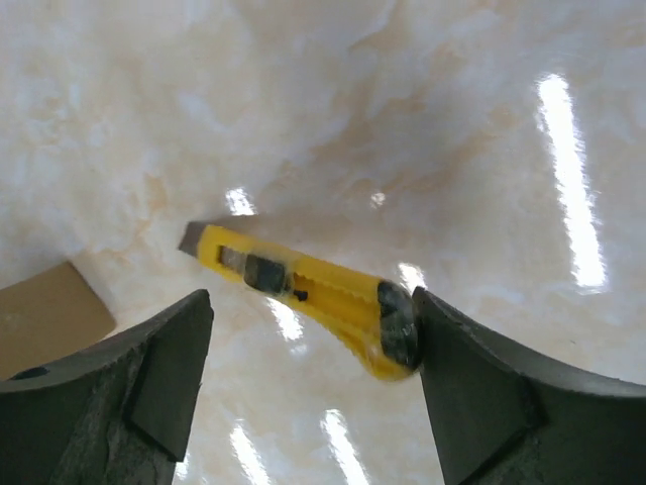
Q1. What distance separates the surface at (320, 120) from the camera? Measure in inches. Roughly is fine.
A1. Roughly 7 in.

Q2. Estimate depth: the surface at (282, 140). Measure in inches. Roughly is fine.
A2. Roughly 7 in.

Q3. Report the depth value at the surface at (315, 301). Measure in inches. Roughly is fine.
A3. Roughly 5 in.

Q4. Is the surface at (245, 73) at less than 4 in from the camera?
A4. No.

